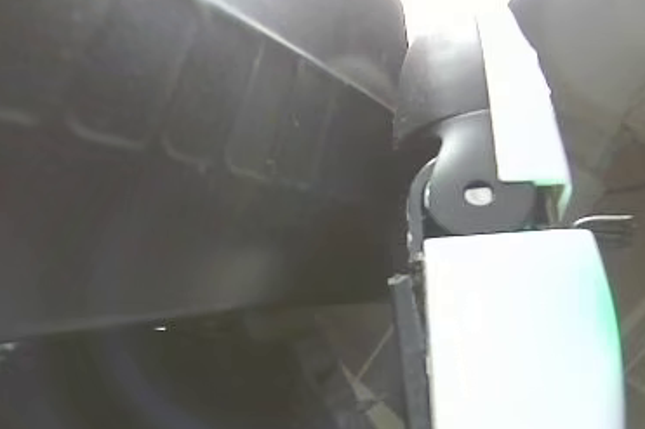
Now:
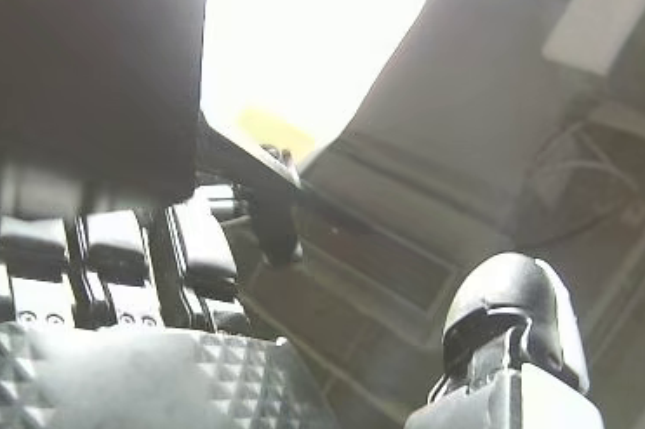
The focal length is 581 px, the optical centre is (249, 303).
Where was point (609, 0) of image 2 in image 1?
out of view
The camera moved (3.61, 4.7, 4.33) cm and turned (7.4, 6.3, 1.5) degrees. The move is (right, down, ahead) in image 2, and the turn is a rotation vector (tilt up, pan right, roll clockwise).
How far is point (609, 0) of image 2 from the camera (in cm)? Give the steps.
Same point in image 1: out of view, so can't triangulate
Estimated depth ~ 175.0 cm
